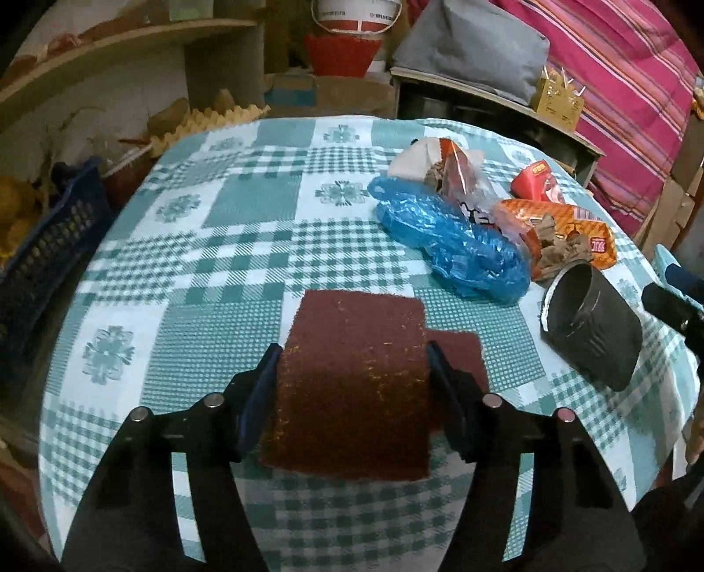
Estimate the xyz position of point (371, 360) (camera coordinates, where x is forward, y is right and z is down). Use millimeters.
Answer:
(105, 8, 32)

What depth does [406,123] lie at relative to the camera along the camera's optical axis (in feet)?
1.163

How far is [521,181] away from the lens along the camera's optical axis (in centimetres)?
25.1

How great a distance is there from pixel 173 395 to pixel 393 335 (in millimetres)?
116

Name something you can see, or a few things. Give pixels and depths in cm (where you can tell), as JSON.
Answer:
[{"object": "dark crushed cup", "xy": [590, 325]}, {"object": "blue plastic bag", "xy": [448, 246], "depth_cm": 16.0}, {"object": "checked tablecloth", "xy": [198, 273], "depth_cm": 16.3}, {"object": "orange snack wrapper", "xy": [567, 229], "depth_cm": 20.4}]

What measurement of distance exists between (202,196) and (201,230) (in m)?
0.056

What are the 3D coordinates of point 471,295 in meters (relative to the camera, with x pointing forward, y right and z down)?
(0.164, 0.078, 0.010)

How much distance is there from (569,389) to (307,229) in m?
0.219

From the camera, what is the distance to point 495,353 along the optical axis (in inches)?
5.55

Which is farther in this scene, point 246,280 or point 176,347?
point 246,280

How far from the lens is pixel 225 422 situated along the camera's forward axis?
0.066 meters

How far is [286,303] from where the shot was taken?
0.508 ft

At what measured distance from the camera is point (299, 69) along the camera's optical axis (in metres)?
0.665

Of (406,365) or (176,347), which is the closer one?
(406,365)

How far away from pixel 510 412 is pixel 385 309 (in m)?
0.072

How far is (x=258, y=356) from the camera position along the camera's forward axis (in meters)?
0.132

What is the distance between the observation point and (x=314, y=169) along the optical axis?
0.861 feet

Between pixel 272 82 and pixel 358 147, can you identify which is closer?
pixel 358 147
